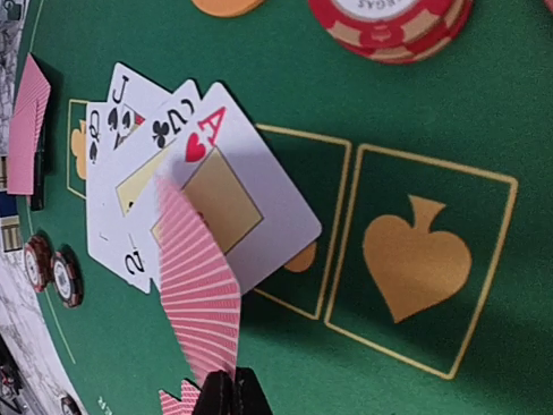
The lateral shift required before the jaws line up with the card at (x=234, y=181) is 0.2cm right.
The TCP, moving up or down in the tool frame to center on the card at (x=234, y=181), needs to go 3.2cm up.
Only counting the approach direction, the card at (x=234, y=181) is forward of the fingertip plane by 5.8cm.
